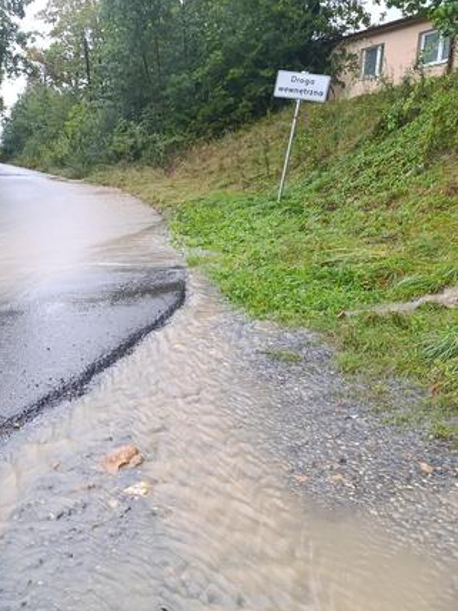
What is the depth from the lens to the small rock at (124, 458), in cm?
399.6
